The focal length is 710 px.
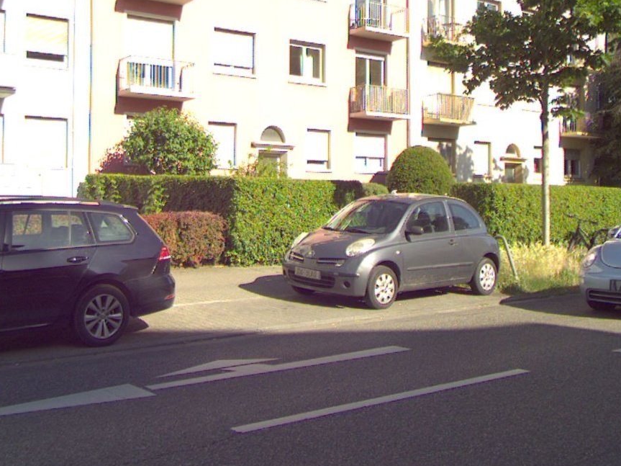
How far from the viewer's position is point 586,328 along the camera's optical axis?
8.71m

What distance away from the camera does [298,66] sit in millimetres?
25439

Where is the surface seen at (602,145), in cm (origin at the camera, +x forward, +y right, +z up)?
(3481, 1314, 396)

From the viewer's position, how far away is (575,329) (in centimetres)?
862

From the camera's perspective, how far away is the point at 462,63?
13779 mm

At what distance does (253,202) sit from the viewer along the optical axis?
561 inches

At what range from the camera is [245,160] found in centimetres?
2130

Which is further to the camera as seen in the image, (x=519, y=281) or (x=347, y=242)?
(x=519, y=281)

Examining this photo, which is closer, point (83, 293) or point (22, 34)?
point (83, 293)

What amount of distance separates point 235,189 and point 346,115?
1324 cm

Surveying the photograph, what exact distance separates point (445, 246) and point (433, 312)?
5.17ft

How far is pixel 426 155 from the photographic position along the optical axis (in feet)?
84.8

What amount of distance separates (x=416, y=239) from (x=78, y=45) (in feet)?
42.9

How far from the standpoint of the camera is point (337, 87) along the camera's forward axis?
26165 millimetres

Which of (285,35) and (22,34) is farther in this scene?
(285,35)

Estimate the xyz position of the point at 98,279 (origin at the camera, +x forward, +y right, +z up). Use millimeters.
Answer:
(7329, -2243, -486)

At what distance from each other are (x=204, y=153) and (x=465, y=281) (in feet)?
31.3

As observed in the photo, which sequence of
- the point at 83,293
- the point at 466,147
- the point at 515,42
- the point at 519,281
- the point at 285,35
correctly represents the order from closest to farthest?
the point at 83,293 → the point at 519,281 → the point at 515,42 → the point at 285,35 → the point at 466,147

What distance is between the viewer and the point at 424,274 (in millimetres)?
10909

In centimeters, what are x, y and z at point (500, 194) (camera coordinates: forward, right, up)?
(1939, 482, 101)

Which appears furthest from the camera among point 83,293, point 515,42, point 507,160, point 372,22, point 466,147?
point 507,160

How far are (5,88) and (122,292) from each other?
39.0 feet

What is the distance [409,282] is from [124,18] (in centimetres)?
1393
